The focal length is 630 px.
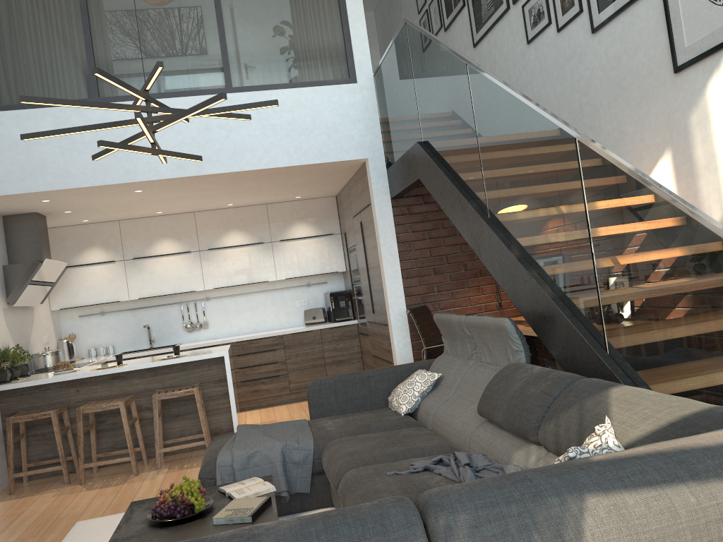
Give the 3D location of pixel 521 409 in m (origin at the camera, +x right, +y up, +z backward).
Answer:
(0.68, -0.59, -2.65)

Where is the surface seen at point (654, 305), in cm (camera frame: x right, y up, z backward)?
(108, -13, -231)

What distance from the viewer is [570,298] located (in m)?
2.89

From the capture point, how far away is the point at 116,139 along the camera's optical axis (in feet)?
17.6

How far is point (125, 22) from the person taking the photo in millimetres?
5461

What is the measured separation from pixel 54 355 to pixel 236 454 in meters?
3.61

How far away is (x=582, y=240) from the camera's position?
8.96ft

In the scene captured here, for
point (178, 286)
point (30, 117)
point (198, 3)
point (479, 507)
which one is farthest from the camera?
point (178, 286)

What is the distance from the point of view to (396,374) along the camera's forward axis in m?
4.36

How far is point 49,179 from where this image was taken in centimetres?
524

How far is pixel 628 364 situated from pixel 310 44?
171 inches

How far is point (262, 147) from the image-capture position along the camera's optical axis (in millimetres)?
5578

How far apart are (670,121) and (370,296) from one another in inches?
134

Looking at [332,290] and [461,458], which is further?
[332,290]

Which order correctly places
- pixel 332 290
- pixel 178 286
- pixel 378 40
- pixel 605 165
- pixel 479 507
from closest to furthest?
pixel 479 507, pixel 605 165, pixel 178 286, pixel 332 290, pixel 378 40

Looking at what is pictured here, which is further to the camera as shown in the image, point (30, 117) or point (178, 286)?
point (178, 286)

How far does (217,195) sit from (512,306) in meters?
3.22

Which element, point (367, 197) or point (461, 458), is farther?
point (367, 197)

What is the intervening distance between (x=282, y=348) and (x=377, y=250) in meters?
2.12

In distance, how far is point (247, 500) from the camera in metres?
2.79

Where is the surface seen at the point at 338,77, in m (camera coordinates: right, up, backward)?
(-0.21, 1.78, -5.78)

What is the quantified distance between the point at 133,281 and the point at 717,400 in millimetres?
6514

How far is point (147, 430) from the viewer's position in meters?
5.50
